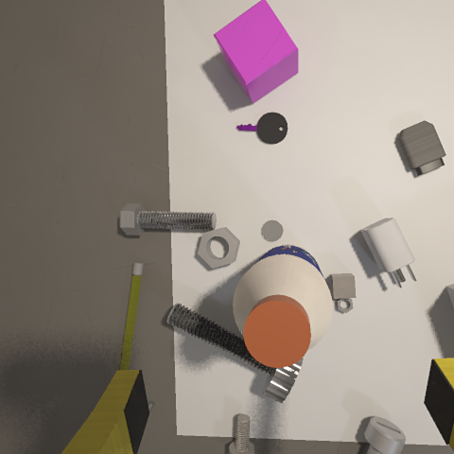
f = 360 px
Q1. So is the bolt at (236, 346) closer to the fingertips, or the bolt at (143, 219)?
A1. the bolt at (236, 346)

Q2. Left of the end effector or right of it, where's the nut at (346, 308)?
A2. right

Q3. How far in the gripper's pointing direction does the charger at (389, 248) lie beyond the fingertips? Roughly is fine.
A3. 0.15 m

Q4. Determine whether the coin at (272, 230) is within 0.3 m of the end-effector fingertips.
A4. yes

